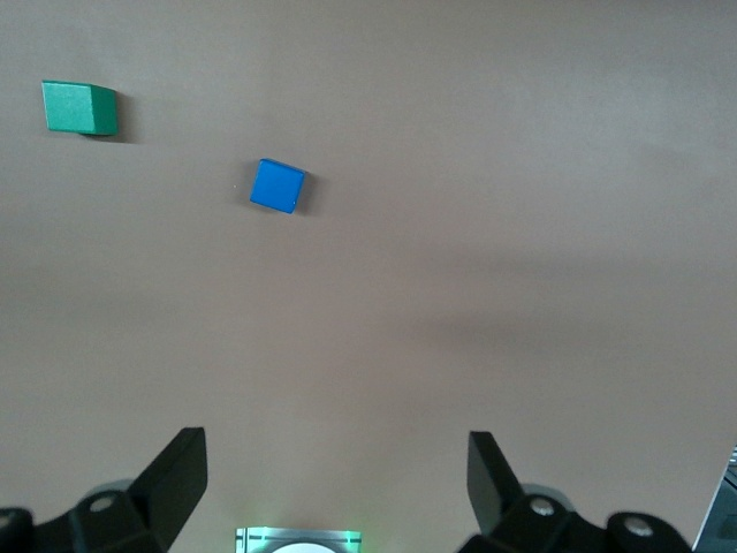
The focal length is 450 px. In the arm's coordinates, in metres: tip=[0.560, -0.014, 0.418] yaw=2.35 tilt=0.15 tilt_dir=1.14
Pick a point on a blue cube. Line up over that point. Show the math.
Blue cube: pixel (278, 184)
Spot straight below the gripper: (341, 241)
Error right in the picture ≈ -0.069 m
Error up in the picture ≈ 0.075 m
Picture right, in the arm's axes = (cos(yaw), sin(yaw)) = (cos(2.35), sin(2.35)) = (-0.703, 0.711)
Picture up, in the arm's axes = (-sin(yaw), cos(yaw)) = (-0.711, -0.703)
Move = error right × picture right + error up × picture up = -0.069 × (-0.703, 0.711) + 0.075 × (-0.711, -0.703) = (-0.005, -0.102) m
Goal = tip + move = (0.560, -0.014) + (-0.005, -0.102) = (0.555, -0.116) m
Distance to move = √((-0.005)² + (-0.102)²) = 0.102 m
Lined up before the move (within 0.02 m)? 0.102 ≥ 0.02, so no
